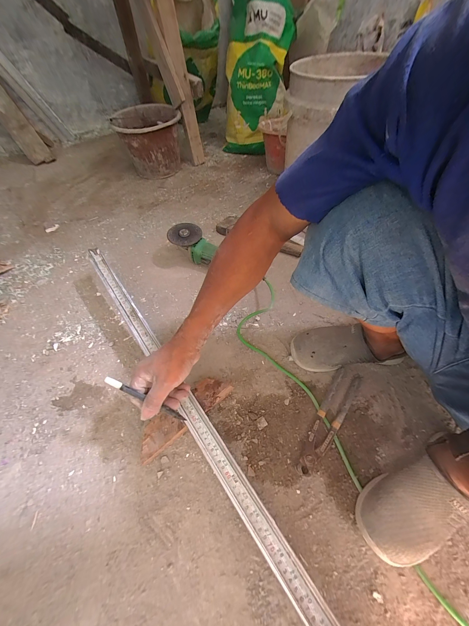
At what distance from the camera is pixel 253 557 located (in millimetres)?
341

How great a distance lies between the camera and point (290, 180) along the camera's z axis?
0.27m

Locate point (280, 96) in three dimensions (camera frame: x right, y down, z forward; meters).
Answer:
(0.194, -0.914, 0.981)

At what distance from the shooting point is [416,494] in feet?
1.13

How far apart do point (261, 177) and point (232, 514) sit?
3.674 ft

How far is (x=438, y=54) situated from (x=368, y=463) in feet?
1.71

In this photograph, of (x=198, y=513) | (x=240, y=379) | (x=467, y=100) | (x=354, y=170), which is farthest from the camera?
(x=240, y=379)

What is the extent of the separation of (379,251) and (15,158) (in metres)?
1.68

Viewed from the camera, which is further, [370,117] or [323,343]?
[323,343]

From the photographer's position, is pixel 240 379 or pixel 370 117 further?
pixel 240 379

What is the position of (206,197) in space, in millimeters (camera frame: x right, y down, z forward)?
(-110, -457, 916)

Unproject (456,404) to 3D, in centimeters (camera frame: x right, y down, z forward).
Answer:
(30.2, 12.4, 31.5)

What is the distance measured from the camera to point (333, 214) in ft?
0.81

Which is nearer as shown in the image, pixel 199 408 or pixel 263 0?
pixel 199 408

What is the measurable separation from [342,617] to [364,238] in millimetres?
492

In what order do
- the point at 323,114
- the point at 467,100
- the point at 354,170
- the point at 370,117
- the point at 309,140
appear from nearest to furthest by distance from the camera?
the point at 467,100 → the point at 370,117 → the point at 354,170 → the point at 323,114 → the point at 309,140

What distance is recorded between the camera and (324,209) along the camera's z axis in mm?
247

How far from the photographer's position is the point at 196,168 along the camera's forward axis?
3.466 ft

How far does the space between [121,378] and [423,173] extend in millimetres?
562

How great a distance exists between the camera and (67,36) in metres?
0.96

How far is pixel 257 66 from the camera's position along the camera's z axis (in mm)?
864

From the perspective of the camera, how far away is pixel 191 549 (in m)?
0.35

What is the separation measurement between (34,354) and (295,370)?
59.3 centimetres
